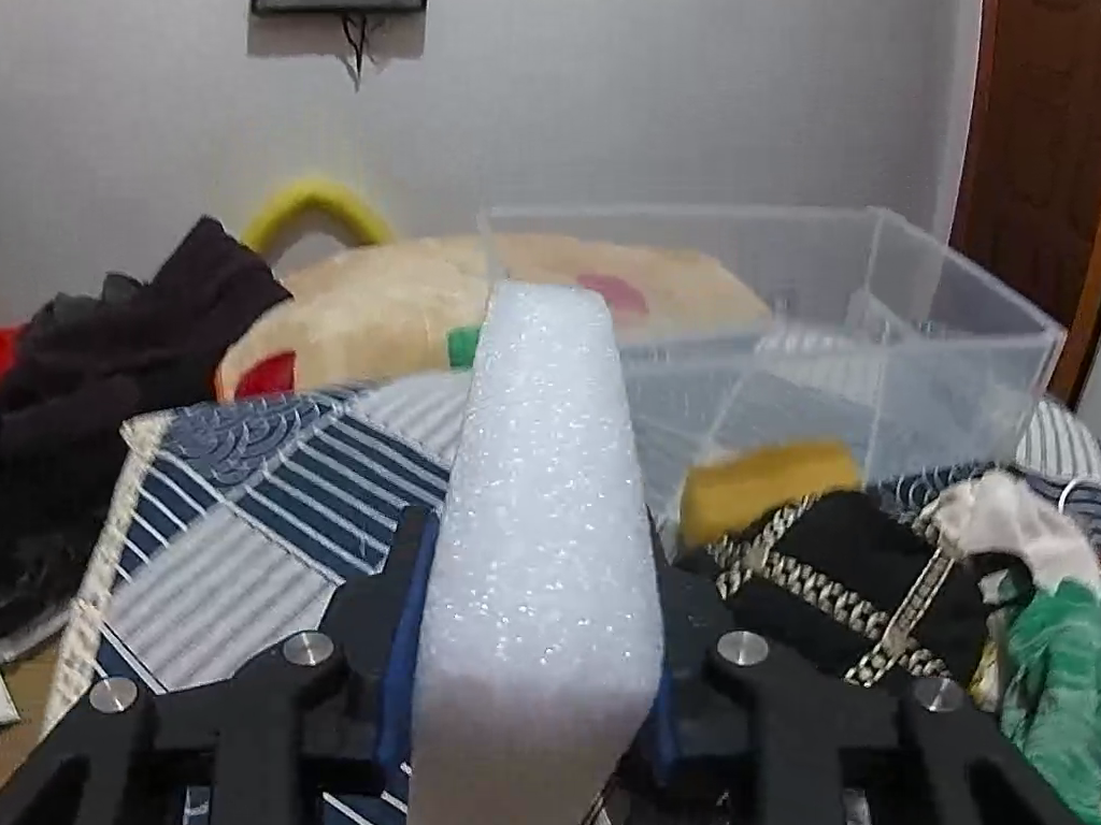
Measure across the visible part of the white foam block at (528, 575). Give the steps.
Actual span ~ 3.2 cm
Edge pixels: (434, 562), (656, 594)
Span in the image = sqrt((656 - 434)**2 + (594 - 562)**2) = 224 px
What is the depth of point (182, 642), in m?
0.186
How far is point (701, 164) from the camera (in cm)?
173.6
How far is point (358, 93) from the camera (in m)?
1.418
